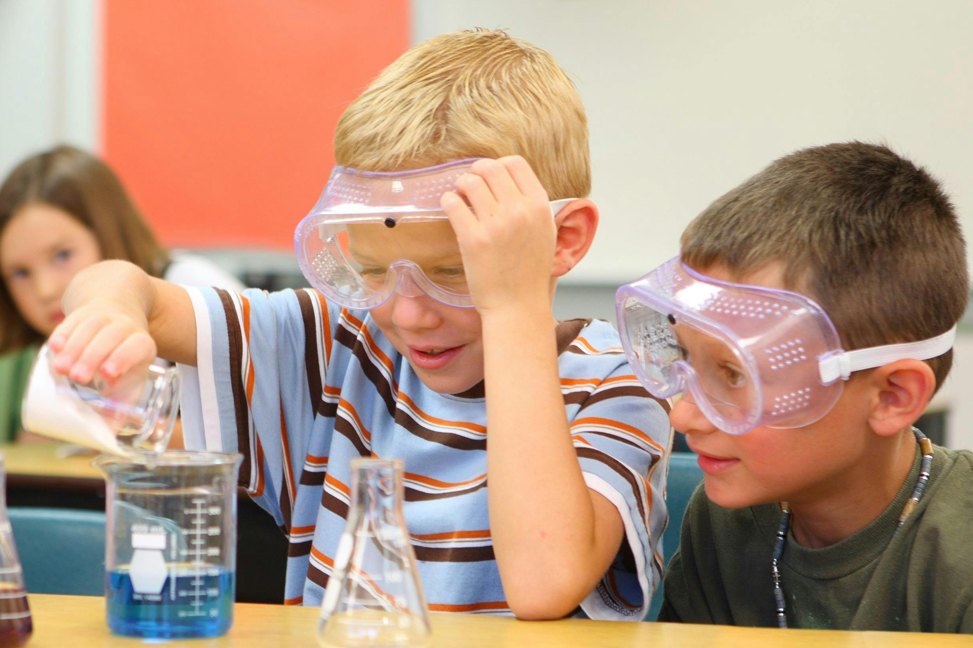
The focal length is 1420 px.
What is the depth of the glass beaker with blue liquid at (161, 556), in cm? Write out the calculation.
Edge pixels: (169, 452), (169, 638)
Physical size ≈ 15.4 cm
Size in pixels = 638 - 452 = 186 px
Distance = focal length × physical size / size in pixels = 1420 × 15.4 / 186 = 117.6 cm
